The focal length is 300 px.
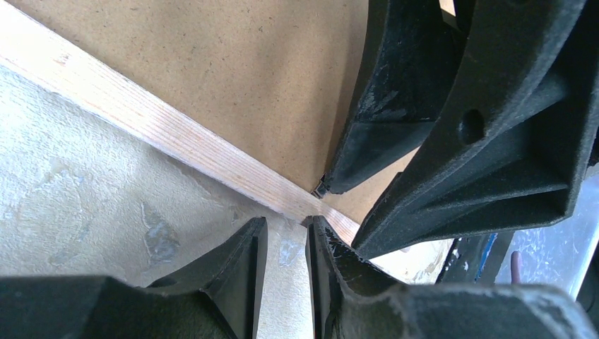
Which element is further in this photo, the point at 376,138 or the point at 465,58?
the point at 376,138

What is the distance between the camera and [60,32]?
0.090m

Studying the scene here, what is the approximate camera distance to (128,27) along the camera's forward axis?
100 millimetres

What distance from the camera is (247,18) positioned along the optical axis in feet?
0.399

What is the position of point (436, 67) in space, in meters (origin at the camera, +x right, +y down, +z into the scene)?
(0.053, -0.042, 0.121)

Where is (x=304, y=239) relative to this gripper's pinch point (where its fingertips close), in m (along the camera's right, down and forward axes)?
(0.008, 0.014, 0.027)

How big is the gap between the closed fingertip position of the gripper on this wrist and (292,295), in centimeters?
5.7

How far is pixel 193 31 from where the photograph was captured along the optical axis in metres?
0.111

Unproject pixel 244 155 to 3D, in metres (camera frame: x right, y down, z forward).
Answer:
(-0.024, -0.007, 0.122)

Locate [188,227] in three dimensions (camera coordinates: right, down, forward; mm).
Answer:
(-51, 24, 134)

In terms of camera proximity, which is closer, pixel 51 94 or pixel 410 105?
pixel 51 94

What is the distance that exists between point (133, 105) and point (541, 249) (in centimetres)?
52.0

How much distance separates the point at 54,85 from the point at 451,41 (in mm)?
134

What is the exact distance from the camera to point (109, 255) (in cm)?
11.8

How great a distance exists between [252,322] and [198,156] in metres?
0.064

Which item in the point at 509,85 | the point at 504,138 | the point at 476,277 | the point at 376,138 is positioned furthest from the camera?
the point at 476,277

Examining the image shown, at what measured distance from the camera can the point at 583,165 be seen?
8.5 cm

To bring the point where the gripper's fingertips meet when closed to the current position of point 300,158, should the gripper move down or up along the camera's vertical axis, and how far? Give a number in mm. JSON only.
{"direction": "up", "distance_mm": 32}

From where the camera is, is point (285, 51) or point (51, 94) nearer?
point (51, 94)

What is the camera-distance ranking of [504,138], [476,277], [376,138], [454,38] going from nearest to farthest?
1. [504,138]
2. [454,38]
3. [376,138]
4. [476,277]

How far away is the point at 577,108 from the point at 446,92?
6.1 centimetres

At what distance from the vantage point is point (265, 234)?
0.485ft

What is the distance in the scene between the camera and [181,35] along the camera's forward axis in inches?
4.29

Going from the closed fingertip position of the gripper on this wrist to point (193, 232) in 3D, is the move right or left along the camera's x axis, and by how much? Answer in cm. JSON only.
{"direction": "left", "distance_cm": 4.2}

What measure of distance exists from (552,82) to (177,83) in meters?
0.113

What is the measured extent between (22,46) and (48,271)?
7.6 cm

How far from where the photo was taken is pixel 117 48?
0.325 ft
